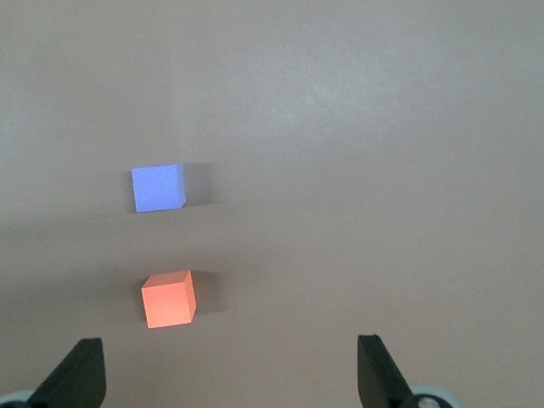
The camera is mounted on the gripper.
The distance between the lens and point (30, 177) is 627 millimetres.
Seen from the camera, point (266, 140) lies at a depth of 633 millimetres.
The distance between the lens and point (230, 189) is 642 millimetres.
